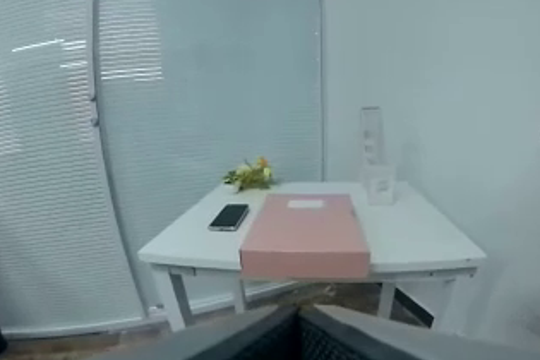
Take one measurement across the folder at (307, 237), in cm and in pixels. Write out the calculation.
Real span ≈ 23.8 cm
Edge pixels: (244, 237), (364, 237)
Span in the image = 364 - 244 = 120 px
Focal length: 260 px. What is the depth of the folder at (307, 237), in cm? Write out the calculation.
Distance from the camera = focal length * real span / span in the image = 260 * 23.8 / 120 = 51.6 cm
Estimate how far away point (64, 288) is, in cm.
100.4
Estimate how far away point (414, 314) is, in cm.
120.6
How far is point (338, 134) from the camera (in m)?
1.382
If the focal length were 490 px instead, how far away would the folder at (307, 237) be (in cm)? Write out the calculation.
Distance from the camera = focal length * real span / span in the image = 490 * 23.8 / 120 = 97.2 cm
